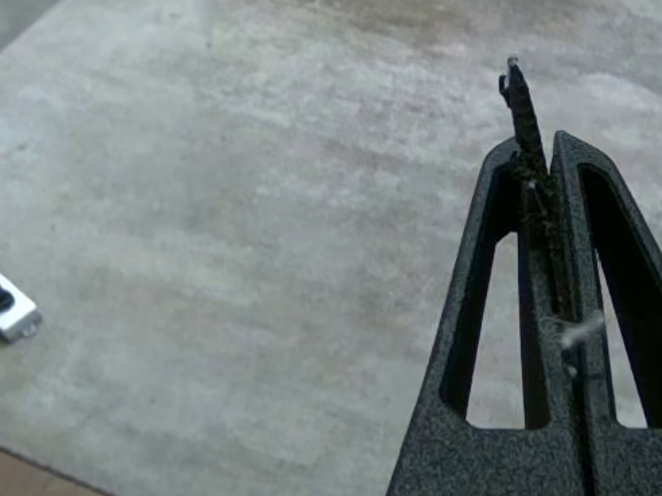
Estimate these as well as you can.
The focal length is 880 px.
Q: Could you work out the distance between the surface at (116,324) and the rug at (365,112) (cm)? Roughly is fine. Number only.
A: 55
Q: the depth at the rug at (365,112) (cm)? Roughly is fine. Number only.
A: 154
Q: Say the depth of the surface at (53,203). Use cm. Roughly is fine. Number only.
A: 147
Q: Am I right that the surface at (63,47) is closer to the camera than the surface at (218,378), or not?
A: No
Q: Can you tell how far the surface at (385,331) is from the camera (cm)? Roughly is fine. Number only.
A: 126
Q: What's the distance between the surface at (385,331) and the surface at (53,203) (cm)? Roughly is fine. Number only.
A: 59
